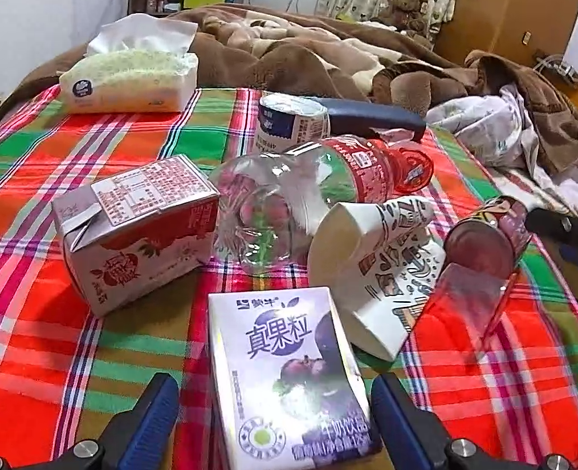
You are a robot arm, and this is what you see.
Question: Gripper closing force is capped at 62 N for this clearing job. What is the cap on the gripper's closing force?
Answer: 62 N

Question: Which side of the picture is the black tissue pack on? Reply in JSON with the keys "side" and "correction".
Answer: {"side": "left", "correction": "The tissue pack is not black; it is white and pale yellow-green."}

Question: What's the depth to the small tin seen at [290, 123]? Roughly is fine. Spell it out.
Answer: Twenty-two centimetres.

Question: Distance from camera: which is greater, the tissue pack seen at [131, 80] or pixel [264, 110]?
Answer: The tissue pack seen at [131, 80].

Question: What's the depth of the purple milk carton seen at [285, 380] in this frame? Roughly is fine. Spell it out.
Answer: Eleven centimetres.

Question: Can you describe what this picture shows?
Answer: Drink cartons, a clear plastic bottle, a crumpled paper cup, a tissue pack and other small items lie on a bright plaid cloth, with a brown blanket behind them and dark gripper parts at the edges.

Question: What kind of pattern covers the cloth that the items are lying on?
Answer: A multicoloured plaid

